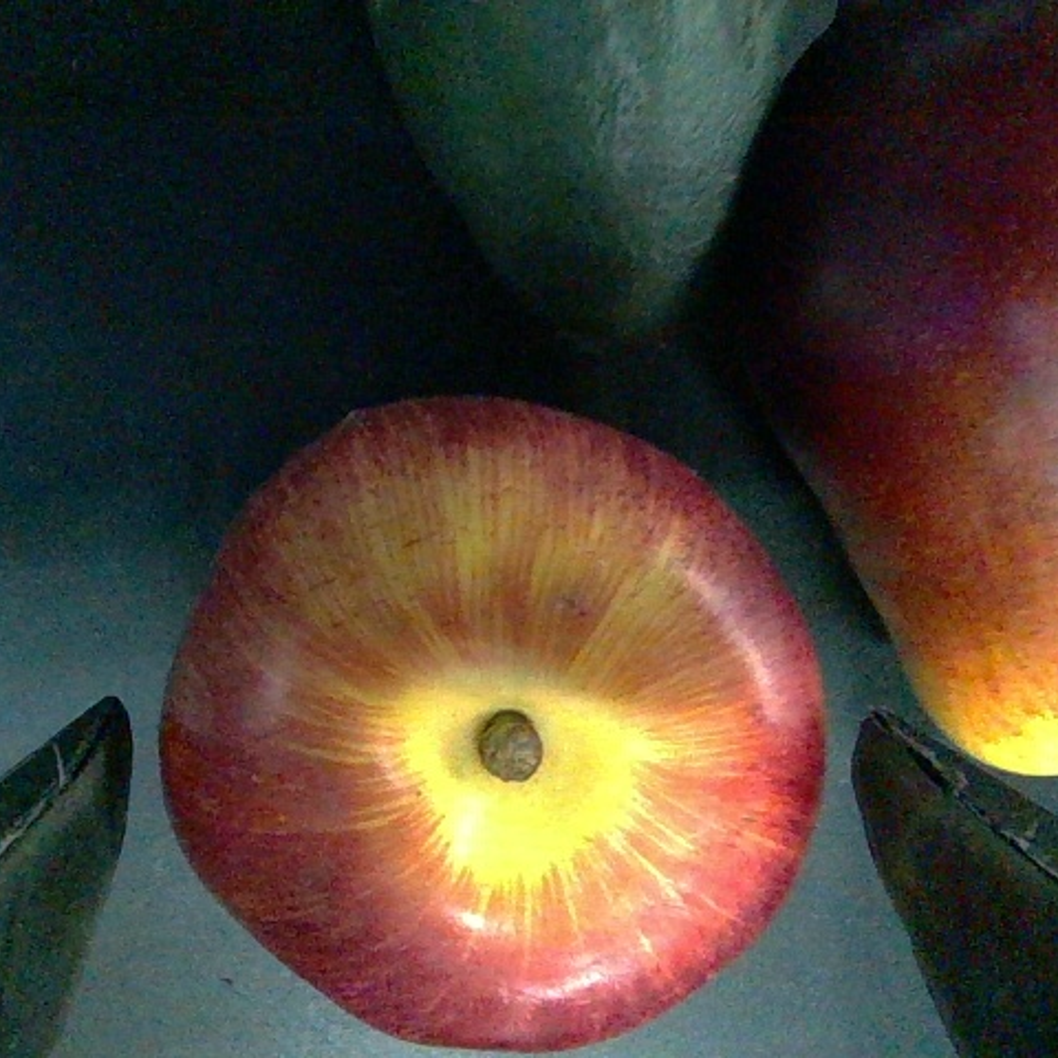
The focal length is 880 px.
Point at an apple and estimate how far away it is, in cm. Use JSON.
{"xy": [494, 728], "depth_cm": 8.8}
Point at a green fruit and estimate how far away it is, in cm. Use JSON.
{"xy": [596, 133], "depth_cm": 10.3}
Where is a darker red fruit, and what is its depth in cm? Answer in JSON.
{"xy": [948, 397], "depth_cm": 10.9}
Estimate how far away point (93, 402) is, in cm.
13.8
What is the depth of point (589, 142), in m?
0.104
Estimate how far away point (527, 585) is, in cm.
8.5
